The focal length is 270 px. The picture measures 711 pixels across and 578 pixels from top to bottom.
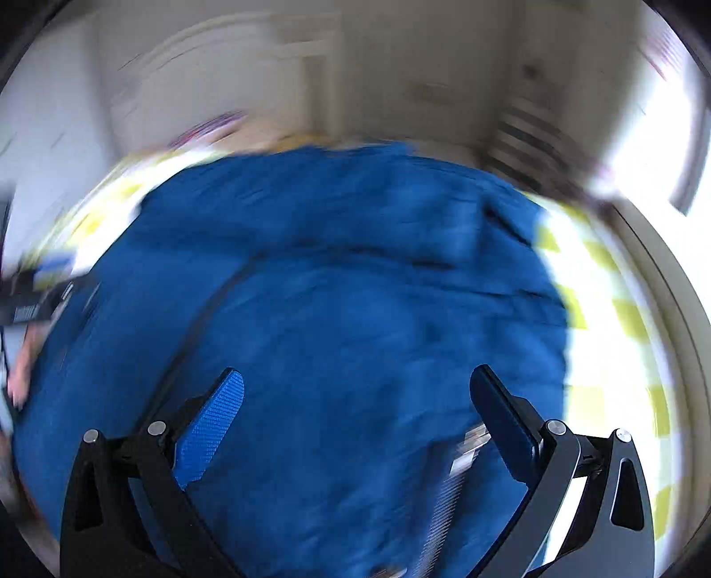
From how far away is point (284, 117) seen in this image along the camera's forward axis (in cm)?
97.7

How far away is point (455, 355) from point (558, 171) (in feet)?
2.02

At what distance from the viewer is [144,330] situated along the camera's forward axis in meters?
0.19

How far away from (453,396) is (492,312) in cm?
6.9

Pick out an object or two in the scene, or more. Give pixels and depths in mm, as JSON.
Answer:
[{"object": "striped curtain", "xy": [533, 142], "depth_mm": 573}, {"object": "dark zipper", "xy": [177, 362], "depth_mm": 176}]

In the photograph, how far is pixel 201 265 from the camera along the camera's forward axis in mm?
244

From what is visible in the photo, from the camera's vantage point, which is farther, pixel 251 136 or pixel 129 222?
pixel 251 136

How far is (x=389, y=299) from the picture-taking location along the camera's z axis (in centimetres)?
19.9

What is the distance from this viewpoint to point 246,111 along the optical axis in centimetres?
97.5

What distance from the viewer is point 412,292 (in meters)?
0.20

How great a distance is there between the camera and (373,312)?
7.60 inches

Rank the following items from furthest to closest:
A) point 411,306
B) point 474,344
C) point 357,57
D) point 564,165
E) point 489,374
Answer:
point 357,57
point 564,165
point 411,306
point 474,344
point 489,374

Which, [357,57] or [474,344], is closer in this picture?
[474,344]

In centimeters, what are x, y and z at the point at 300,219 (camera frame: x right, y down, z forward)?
(-5.4, -7.1, 25.4)

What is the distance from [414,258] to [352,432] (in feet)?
0.46

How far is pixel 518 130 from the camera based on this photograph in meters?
0.59

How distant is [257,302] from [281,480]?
0.14 metres

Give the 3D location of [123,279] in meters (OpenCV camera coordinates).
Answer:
(-0.264, -0.016, 0.228)
